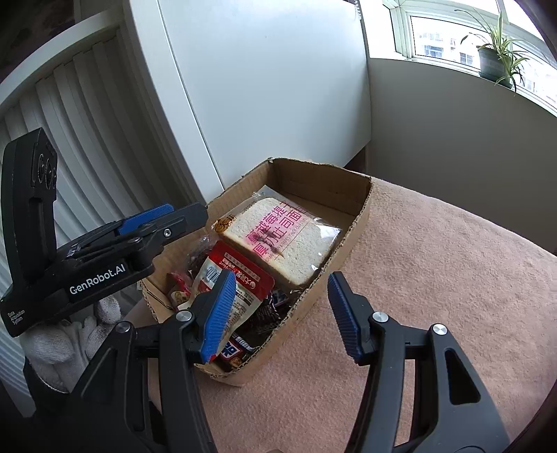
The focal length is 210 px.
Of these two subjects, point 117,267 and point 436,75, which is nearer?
point 117,267

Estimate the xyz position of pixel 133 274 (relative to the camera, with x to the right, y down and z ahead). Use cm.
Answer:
(-7.2, 2.7, 8.6)

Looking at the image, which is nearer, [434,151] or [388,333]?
[388,333]

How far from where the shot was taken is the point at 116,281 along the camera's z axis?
0.079m

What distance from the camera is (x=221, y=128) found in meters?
0.286

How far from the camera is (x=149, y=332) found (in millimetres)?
67

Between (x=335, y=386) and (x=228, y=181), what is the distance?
1.020 feet

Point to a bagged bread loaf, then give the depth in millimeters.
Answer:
(279, 233), 205 millimeters

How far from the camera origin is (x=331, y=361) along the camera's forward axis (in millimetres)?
158

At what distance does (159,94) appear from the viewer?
192 mm

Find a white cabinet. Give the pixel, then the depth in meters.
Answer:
[261, 87], 0.306 meters

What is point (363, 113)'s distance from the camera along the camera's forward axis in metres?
0.613

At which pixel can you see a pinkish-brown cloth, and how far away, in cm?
(435, 296), 17.4 cm

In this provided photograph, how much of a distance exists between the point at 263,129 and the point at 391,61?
53.2 centimetres

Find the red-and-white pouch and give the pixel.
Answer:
[240,278]

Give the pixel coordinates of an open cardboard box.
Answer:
(359, 216)

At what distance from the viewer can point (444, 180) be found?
593 mm

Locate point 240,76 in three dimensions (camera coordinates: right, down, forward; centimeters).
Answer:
(-6.0, -21.7, 26.9)

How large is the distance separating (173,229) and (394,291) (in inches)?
8.34

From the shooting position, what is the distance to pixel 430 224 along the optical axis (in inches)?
9.45

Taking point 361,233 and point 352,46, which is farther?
point 352,46

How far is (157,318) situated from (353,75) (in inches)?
27.37
